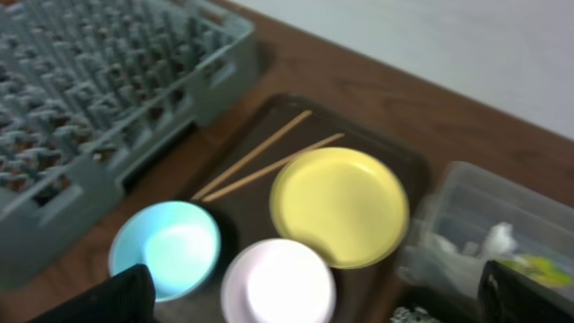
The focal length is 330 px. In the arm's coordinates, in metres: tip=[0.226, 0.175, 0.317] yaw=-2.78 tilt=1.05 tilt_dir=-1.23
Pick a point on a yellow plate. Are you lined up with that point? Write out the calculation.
Yellow plate: at (338, 200)
Spot straight below the gripper: below the picture
Gap right in the picture ≈ 0.051 m
Gap up in the picture ≈ 0.222 m
Picture right, in the arm's axes = (cos(yaw), sin(yaw)) = (cos(-2.78), sin(-2.78)) = (-0.935, -0.354)
Picture up, in the arm's axes = (-sin(yaw), cos(yaw)) = (0.354, -0.935)
Move = gap right × picture right + gap up × picture up = 0.051 × (-0.935, -0.354) + 0.222 × (0.354, -0.935) = (0.031, -0.226) m
Goal = tip + move = (0.226, 0.175) + (0.031, -0.226) = (0.257, -0.051) m
Length of the move = √(0.031² + (-0.226)²) = 0.228 m
Lined up (within 0.02 m)? 0.228 ≥ 0.02, so no
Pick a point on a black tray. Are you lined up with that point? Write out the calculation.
Black tray: at (188, 320)
Spot straight below the gripper: below the picture
Gap right in the picture ≈ -0.130 m
Gap up in the picture ≈ 0.055 m
Picture right, in the arm's axes = (cos(yaw), sin(yaw)) = (cos(-2.78), sin(-2.78)) = (-0.935, -0.354)
Picture up, in the arm's axes = (-sin(yaw), cos(yaw)) = (0.354, -0.935)
Move = gap right × picture right + gap up × picture up = -0.130 × (-0.935, -0.354) + 0.055 × (0.354, -0.935) = (0.141, -0.005) m
Goal = tip + move = (0.226, 0.175) + (0.141, -0.005) = (0.367, 0.170) m
Length of the move = √(0.141² + (-0.005)²) = 0.141 m
Lined up (within 0.02 m)? 0.141 ≥ 0.02, so no
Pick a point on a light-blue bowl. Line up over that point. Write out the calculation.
Light-blue bowl: at (166, 239)
Spot straight below the gripper: below the picture
Gap right in the picture ≈ -0.178 m
Gap up in the picture ≈ 0.149 m
Picture right, in the arm's axes = (cos(yaw), sin(yaw)) = (cos(-2.78), sin(-2.78)) = (-0.935, -0.354)
Picture up, in the arm's axes = (-sin(yaw), cos(yaw)) = (0.354, -0.935)
Move = gap right × picture right + gap up × picture up = -0.178 × (-0.935, -0.354) + 0.149 × (0.354, -0.935) = (0.219, -0.076) m
Goal = tip + move = (0.226, 0.175) + (0.219, -0.076) = (0.445, 0.099) m
Length of the move = √(0.219² + (-0.076)²) = 0.232 m
Lined up already (within 0.02 m)? 0.232 ≥ 0.02, so no
